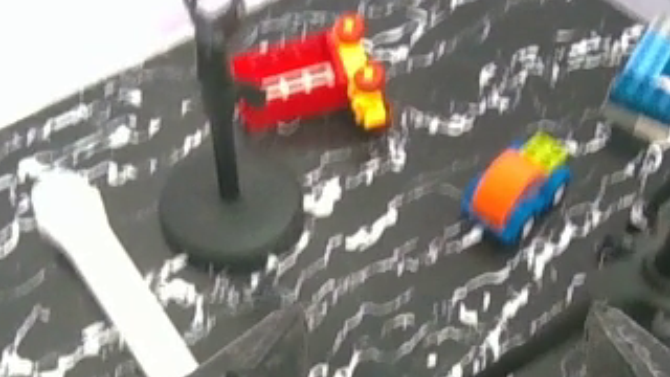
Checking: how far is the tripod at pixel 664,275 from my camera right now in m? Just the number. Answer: 0.349
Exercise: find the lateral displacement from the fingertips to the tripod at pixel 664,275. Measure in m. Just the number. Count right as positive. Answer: +0.091
